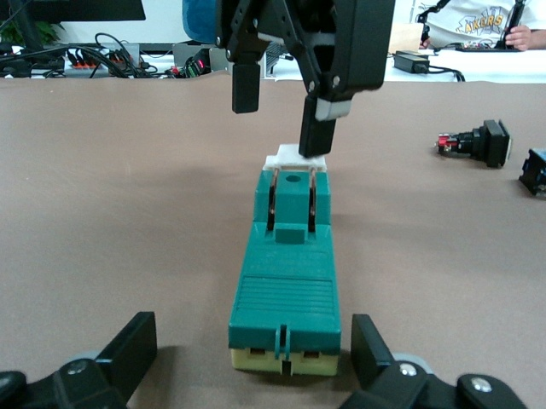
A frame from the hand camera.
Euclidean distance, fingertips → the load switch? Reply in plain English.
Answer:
I'd put it at 4.2 cm.
